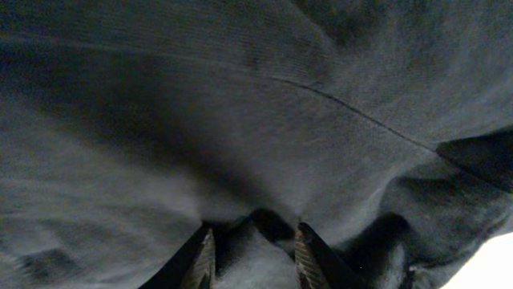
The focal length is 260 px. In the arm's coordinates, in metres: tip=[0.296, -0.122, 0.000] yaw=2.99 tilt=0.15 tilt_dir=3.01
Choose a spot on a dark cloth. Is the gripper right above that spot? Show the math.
Dark cloth: pixel (196, 111)
Where the gripper would land: (254, 237)
Error right in the picture ~ -0.016 m
Error up in the picture ~ 0.050 m
Picture right, in the arm's axes = (cos(yaw), sin(yaw)) = (cos(2.99), sin(2.99)) = (-0.989, 0.151)
Picture up, in the arm's axes = (-sin(yaw), cos(yaw)) = (-0.151, -0.989)
Move = error right * picture right + error up * picture up = -0.016 * (-0.989, 0.151) + 0.050 * (-0.151, -0.989) = (0.008, -0.052) m
Target = tip + move = (0.296, -0.122) + (0.008, -0.052) = (0.304, -0.174) m
Distance to move = sqrt(0.008**2 + (-0.052)**2) = 0.053 m
Lined up (within 0.02 m)? 0.053 >= 0.02, so no
